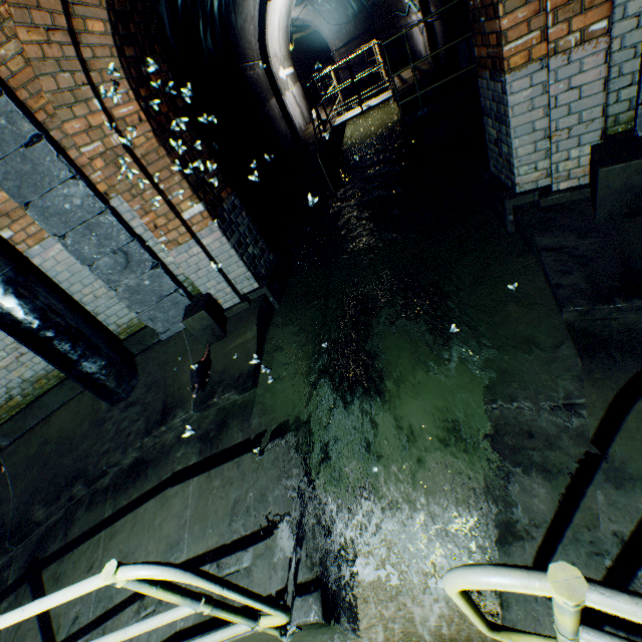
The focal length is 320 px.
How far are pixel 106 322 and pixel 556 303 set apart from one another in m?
5.02

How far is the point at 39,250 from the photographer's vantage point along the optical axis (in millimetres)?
3654

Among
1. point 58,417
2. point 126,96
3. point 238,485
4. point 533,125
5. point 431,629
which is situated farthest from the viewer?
point 58,417

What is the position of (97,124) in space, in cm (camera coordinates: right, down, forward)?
(-216, -190, 311)

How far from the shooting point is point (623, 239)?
8.41ft

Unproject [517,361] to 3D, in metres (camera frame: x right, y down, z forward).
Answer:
(1.51, 0.31, 2.47)

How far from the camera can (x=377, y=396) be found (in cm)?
298

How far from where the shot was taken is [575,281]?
8.35 ft

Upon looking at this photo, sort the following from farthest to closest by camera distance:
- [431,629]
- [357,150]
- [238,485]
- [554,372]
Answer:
1. [357,150]
2. [431,629]
3. [238,485]
4. [554,372]

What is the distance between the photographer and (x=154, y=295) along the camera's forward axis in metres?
4.06

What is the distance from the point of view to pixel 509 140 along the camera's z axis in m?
3.13

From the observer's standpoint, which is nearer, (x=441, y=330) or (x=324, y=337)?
(x=441, y=330)

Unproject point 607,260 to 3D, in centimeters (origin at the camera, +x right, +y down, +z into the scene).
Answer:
(225, -48, 253)

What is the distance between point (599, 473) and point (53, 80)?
16.5 ft

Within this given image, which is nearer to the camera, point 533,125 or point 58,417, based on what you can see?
point 533,125

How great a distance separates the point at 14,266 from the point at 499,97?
512 centimetres

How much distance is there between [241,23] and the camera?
7.43 metres

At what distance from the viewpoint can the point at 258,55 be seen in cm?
877

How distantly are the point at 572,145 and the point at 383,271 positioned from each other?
2291 mm

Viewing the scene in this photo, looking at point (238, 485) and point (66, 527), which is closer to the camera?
point (238, 485)

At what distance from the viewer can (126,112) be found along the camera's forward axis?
126 inches

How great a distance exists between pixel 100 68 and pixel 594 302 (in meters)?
4.66

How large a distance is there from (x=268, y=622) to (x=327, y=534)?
73cm
